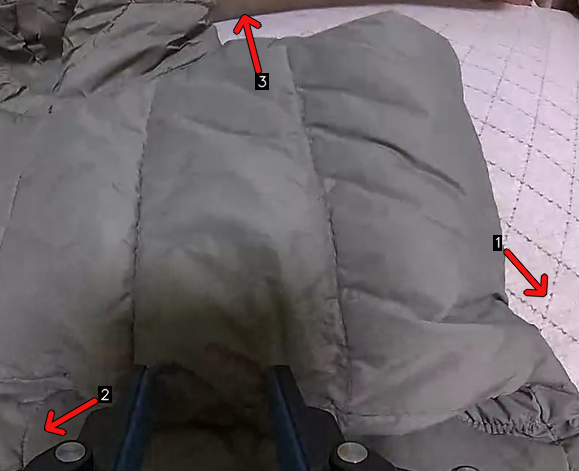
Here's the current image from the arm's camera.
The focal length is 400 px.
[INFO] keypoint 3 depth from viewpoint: 37 cm.
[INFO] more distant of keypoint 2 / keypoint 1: Keypoint 1.
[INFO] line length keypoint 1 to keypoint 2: 23 cm.
